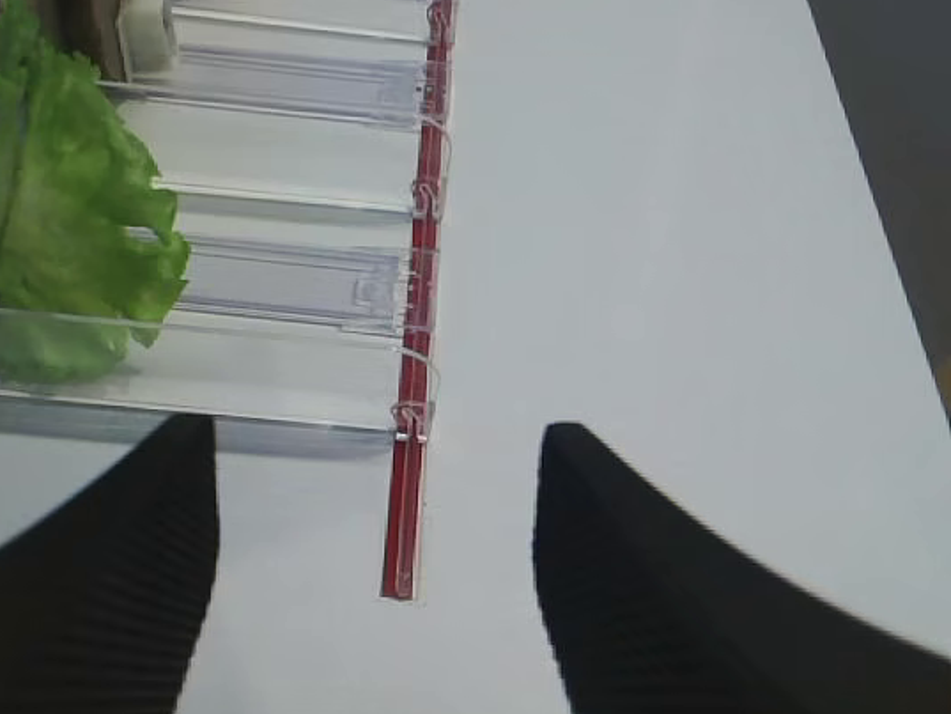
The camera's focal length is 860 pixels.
Tell me whether the lettuce at [57, 222] is left or right of the end effector. Format: JSON
Answer:
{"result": "left"}
Along the tool's pointing axis, how far past the tip is the lettuce at [57, 222]? Answer in cm. Format: JSON
Answer:
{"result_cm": 18.0}
